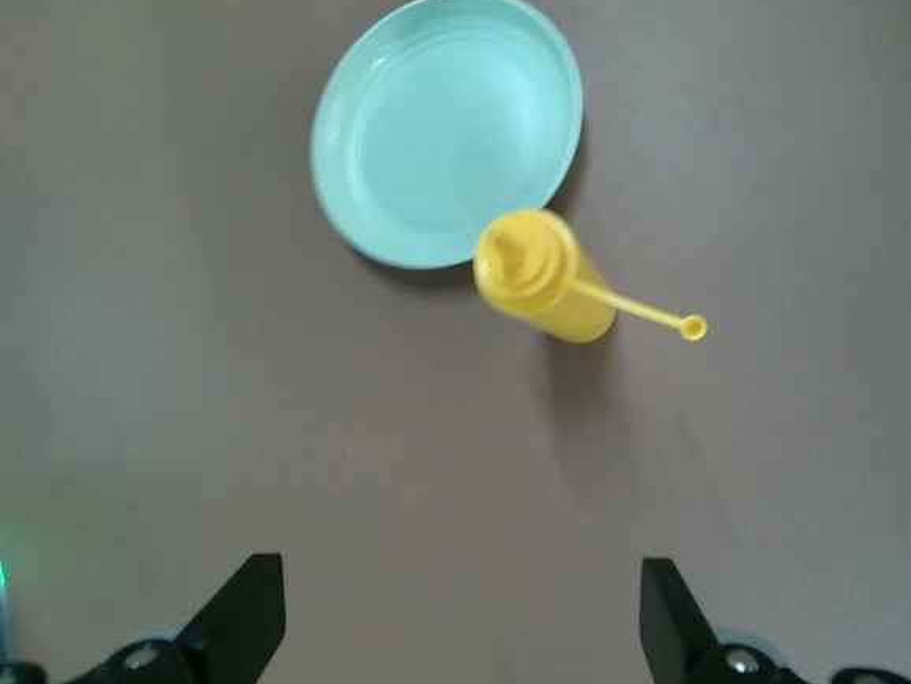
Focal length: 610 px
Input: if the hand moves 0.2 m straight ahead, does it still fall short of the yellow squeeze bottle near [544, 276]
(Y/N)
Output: N
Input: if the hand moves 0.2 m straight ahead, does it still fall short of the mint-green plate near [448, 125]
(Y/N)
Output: Y
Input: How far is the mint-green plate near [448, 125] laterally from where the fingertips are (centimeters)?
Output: 2.9 cm to the left
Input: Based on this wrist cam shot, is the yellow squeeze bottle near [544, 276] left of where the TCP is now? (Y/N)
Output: N
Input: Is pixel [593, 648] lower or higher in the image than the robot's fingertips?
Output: lower
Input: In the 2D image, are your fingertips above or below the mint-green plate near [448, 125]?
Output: below
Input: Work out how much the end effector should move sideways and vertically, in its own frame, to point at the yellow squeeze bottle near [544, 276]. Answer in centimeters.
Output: 2.7 cm to the right / 7.9 cm up
